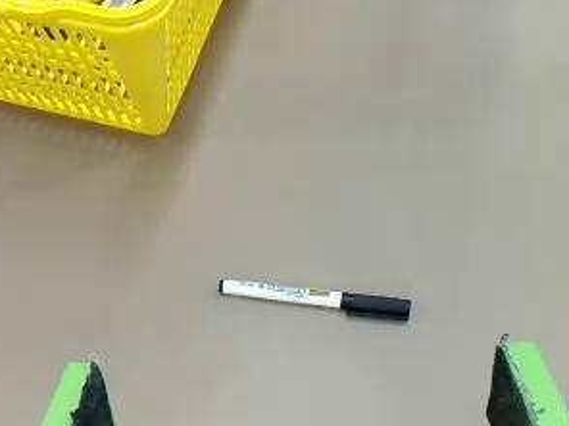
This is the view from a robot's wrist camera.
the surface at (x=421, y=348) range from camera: 48 centimeters
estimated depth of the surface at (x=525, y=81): 59 centimeters
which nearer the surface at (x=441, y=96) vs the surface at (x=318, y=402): the surface at (x=318, y=402)
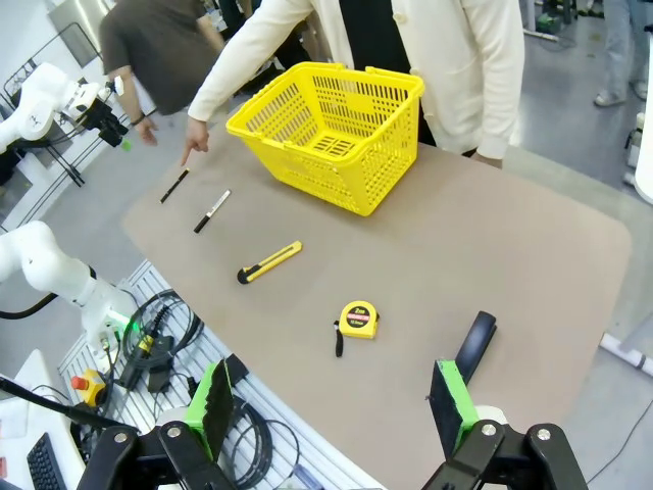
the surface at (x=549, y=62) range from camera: 224 centimeters
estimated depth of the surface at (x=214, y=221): 87 centimeters
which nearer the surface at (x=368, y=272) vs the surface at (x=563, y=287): the surface at (x=563, y=287)
